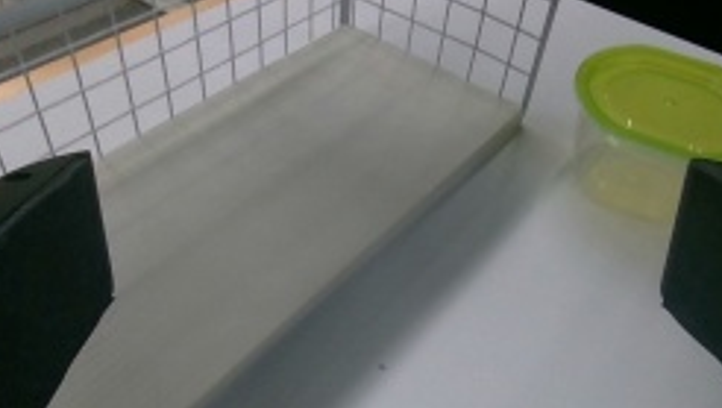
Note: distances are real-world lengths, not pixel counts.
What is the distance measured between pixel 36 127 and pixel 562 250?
0.32 meters

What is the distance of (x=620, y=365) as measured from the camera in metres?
0.30

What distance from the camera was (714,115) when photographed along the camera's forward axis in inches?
13.58

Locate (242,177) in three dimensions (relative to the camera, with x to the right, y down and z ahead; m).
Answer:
(-0.065, -0.015, 0.348)

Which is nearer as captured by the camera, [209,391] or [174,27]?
[209,391]

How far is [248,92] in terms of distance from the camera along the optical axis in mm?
406

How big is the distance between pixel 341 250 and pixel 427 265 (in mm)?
48

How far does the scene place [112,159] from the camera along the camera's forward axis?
0.35 m

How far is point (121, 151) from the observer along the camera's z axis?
356 millimetres

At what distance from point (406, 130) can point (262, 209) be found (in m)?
0.11

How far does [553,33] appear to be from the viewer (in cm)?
52.4

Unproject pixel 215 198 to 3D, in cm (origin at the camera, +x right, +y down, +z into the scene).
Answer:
(-7.7, -0.3, 33.4)

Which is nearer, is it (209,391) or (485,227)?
(209,391)

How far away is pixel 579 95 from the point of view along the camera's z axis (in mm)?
353

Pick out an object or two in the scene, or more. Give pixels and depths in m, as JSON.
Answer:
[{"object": "tub", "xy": [667, 124], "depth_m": 0.338}]

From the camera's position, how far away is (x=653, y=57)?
38.1 centimetres

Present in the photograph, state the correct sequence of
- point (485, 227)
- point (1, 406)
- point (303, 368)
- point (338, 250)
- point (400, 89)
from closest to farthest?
point (1, 406), point (303, 368), point (338, 250), point (485, 227), point (400, 89)

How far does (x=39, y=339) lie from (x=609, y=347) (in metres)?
0.28
